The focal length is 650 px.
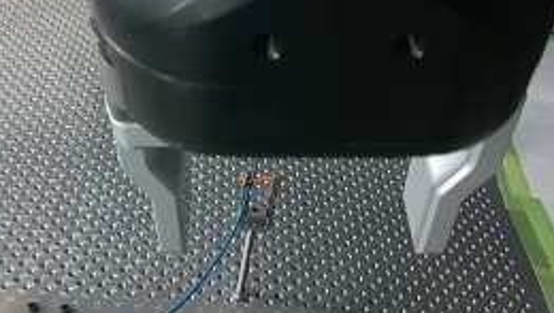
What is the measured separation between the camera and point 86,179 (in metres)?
0.742

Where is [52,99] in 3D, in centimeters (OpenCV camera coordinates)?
(-29.4, -7.5, 84.6)

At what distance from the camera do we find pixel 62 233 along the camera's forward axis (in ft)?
2.222

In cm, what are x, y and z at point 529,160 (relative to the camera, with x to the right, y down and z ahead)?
(34.4, 0.7, 90.2)

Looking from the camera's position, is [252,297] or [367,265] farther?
[367,265]

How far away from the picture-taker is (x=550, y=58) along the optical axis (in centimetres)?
113.6

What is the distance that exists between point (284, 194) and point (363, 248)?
0.377 ft

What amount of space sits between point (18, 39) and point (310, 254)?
54.4cm

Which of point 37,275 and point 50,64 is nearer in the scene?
point 37,275

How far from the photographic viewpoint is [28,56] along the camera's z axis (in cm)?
91.0

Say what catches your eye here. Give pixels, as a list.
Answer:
- post clip [258, 179]

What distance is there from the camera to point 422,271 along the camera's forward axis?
0.713 m

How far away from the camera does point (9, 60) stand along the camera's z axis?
894 mm

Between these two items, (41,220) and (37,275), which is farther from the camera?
(41,220)

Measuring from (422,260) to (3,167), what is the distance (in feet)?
1.608

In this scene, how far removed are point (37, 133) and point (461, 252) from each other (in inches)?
20.72

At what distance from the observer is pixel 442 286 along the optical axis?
2.297 ft

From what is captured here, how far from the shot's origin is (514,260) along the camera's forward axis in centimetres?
74.7
